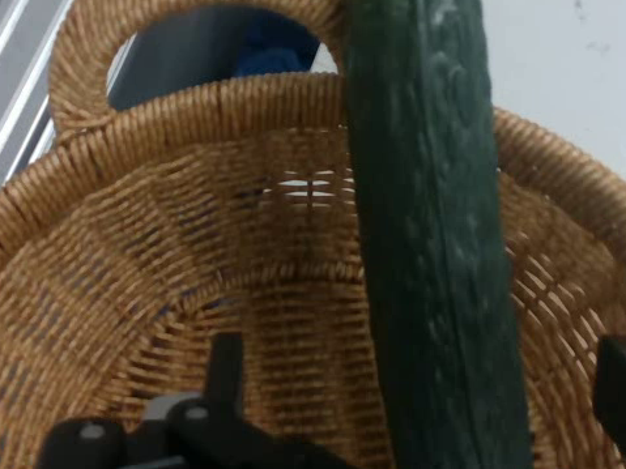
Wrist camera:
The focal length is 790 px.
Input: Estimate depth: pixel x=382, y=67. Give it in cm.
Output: The depth of pixel x=382, y=67 is 20.6 centimeters.
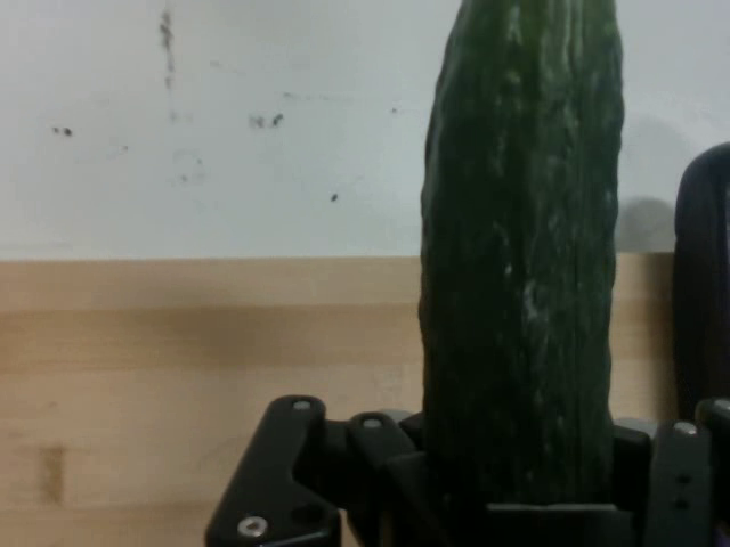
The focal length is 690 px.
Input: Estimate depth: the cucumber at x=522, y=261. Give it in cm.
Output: The depth of the cucumber at x=522, y=261 is 10.6 centimeters.
